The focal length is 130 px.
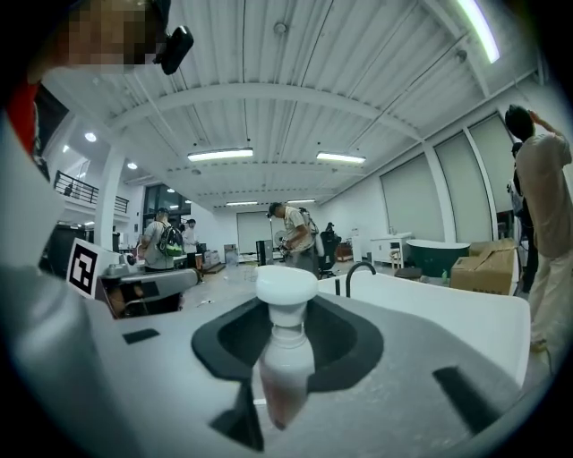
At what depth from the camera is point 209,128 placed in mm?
1779

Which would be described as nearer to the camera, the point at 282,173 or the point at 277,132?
the point at 277,132

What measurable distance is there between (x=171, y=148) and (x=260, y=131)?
179.9 centimetres

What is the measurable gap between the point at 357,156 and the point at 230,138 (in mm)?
2579

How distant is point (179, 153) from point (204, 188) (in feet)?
6.332

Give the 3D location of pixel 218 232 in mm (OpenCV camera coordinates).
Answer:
(-3236, 294, 5886)

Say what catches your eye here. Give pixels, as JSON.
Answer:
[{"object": "round cap", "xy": [287, 284]}]

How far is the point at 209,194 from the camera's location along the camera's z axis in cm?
456.0

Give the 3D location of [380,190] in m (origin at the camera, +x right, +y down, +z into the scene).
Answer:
(2.758, -1.068, 3.507)

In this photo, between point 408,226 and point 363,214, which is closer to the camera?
point 408,226

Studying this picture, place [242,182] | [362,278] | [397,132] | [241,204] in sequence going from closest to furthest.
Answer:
1. [362,278]
2. [397,132]
3. [242,182]
4. [241,204]

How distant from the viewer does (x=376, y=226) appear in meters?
3.787

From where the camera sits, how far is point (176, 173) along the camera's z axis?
2770 millimetres

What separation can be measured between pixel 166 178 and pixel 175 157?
105.5cm

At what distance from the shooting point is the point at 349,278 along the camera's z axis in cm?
64.4

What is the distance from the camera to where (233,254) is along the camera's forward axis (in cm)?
597.6

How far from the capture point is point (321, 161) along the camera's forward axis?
129.34 inches

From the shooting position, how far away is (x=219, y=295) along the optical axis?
7.754ft
